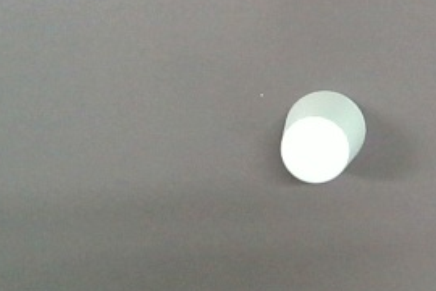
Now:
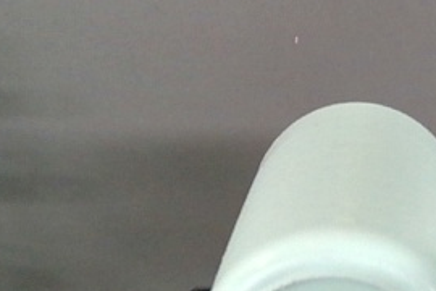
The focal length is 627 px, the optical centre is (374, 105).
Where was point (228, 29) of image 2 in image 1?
[208, 89]
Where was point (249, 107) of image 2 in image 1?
[227, 147]
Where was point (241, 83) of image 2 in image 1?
[220, 129]
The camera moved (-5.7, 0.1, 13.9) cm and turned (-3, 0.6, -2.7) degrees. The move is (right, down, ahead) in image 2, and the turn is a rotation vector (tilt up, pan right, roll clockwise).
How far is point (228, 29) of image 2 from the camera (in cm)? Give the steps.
In image 1: (208, 89)
Lens distortion: small
Without the rotation = (208, 89) rotated by (3, -0.6, 2.7) degrees = (202, 48)
Shift in x = 202 - 228 = -26 px
Pixels from centre = 202 - 374 = -172 px
Depth = (focal length * move right - pixels from centre * move ahead) / shift = (627 * (-5.7) - (-172) * 13.9) / (-26) = (-3573.9 - (-2390.8)) / (-26) = -1183.1 / (-26) = 45.5 cm
